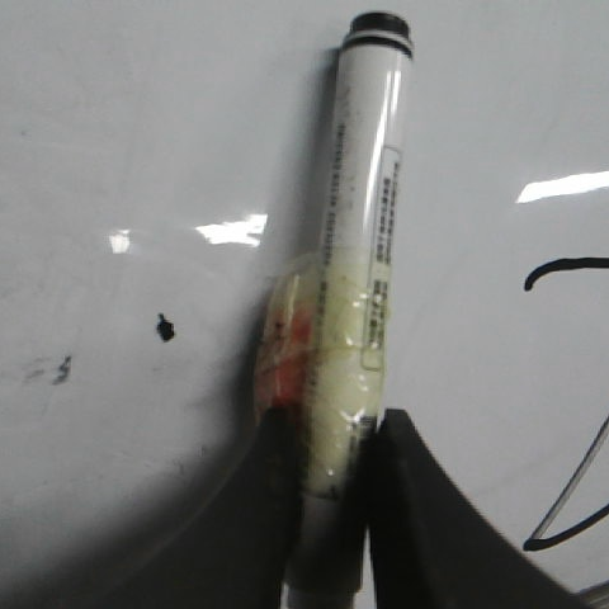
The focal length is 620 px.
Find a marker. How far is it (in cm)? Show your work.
Position in the image: (349, 333)
Opposite edges: (313, 307), (388, 315)
Apparent size = √((388 - 313)² + (315 - 307)²) = 75 px
Real size ≈ 1.4 cm
Depth = focal length × real size / apparent size = 620 × 1.4 / 75 = 11.6 cm
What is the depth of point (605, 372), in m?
0.183
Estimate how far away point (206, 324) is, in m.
0.135
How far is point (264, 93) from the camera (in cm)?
13.1
